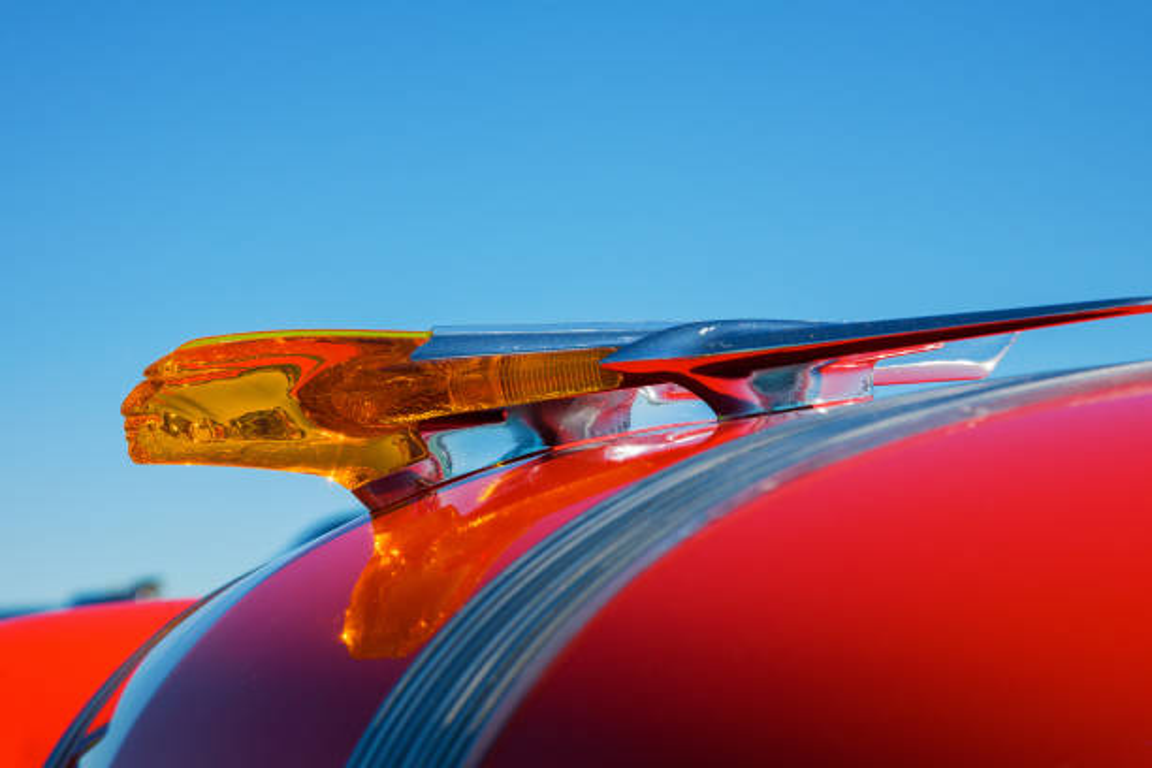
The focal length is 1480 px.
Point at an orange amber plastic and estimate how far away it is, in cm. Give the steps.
Position in the image: (328, 400)
Edge pixels: (125, 415), (618, 377)
Size in the image = sqrt((618 - 125)^2 + (415 - 377)^2) = 494 px
Real size ≈ 15.0 cm
Distance from the camera = focal length * real size / size in the image = 1480 * 15.0 / 494 = 44.9 cm
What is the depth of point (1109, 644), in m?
0.310
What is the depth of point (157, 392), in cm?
43.6
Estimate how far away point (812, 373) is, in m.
0.459
